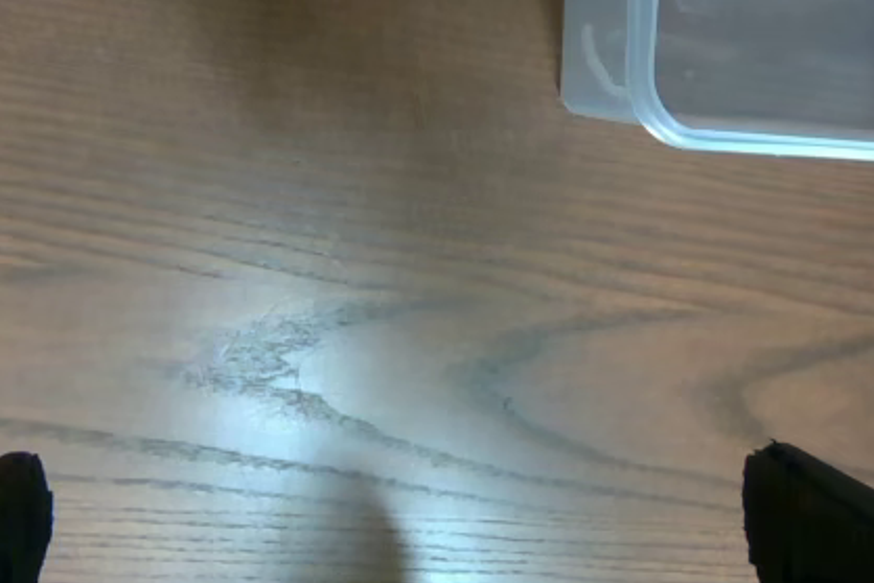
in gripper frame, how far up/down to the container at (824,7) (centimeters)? up by 3.6 centimeters
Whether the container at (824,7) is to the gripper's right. yep
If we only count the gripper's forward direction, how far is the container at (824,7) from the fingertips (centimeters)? roughly 22.1 centimeters
